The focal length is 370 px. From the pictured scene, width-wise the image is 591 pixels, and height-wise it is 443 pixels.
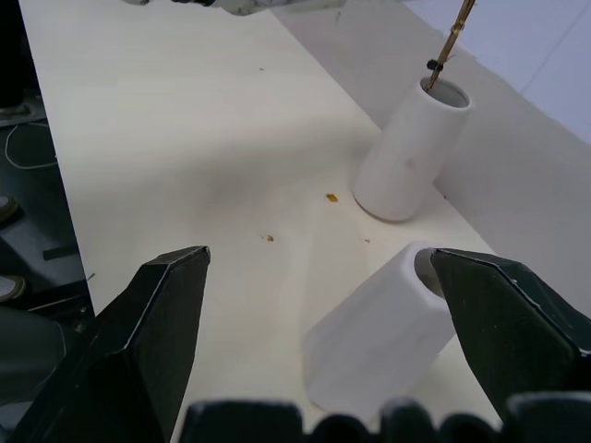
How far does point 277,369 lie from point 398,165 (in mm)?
218

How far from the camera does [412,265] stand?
17.8cm

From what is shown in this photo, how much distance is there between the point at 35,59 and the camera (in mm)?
441

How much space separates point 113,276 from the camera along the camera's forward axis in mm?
287

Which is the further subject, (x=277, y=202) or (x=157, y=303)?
(x=277, y=202)

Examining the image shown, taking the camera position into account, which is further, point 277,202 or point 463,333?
point 277,202

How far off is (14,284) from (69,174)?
2.637ft

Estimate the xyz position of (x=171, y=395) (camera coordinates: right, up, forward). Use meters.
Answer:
(-0.023, -0.034, 0.070)

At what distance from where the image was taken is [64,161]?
348 millimetres

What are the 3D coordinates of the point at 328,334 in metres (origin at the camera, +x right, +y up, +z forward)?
(0.025, -0.077, 0.243)

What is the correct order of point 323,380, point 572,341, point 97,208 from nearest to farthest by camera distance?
point 572,341 → point 323,380 → point 97,208

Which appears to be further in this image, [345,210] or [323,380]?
[345,210]

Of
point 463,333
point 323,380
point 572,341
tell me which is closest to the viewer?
point 572,341

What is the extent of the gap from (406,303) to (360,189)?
234 millimetres

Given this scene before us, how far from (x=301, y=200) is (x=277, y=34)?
15.50 inches

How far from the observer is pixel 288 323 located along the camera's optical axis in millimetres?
295

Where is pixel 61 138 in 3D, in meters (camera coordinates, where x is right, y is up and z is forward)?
(-0.235, 0.082, 0.367)

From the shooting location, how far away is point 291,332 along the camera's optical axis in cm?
29.0

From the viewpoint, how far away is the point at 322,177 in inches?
16.73

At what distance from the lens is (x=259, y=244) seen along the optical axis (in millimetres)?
341

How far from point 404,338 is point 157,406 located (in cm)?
14.6

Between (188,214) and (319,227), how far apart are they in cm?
13.1

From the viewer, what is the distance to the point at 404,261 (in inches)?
7.08
